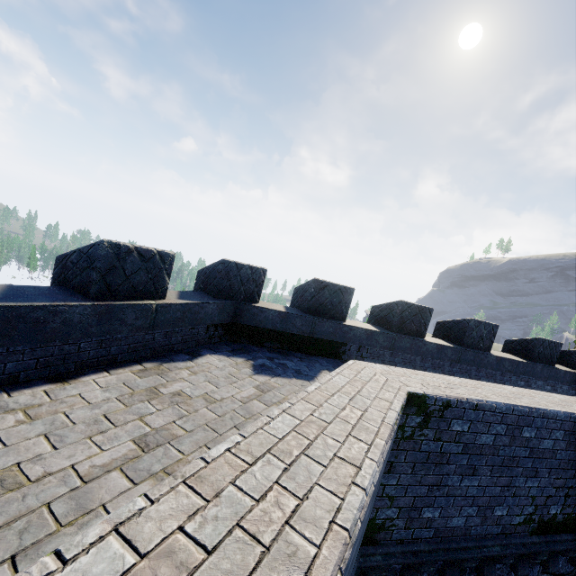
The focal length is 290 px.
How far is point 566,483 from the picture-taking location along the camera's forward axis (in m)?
5.48

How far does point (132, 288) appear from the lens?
4.82 meters

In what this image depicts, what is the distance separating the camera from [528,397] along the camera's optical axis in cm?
549

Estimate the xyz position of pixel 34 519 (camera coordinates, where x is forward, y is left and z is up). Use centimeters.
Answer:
(216, 190, -174)

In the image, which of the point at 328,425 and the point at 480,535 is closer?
the point at 328,425

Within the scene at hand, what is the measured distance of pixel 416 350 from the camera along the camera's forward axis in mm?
9016

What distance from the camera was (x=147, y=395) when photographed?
13.5 ft

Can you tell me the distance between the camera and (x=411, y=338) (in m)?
8.90

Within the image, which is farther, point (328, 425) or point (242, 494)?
point (328, 425)

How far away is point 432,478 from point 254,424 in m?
3.81

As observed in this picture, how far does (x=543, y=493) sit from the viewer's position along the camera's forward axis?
5324mm

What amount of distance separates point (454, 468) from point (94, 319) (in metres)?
5.99

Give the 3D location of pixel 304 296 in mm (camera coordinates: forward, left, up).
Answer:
(8367, -484, -248)

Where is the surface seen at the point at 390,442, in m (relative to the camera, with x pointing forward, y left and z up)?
(2.66, -0.94, -1.43)

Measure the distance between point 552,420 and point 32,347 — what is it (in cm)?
814

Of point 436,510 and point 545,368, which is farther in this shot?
point 545,368

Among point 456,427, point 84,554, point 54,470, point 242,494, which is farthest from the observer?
point 456,427

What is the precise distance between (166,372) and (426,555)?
538cm

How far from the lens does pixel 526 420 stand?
4.87 meters

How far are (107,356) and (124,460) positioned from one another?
7.04 feet

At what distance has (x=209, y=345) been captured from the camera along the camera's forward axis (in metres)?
6.68

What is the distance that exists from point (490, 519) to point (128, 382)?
21.3 feet

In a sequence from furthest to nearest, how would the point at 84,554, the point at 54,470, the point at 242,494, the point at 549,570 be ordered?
the point at 549,570 → the point at 54,470 → the point at 242,494 → the point at 84,554
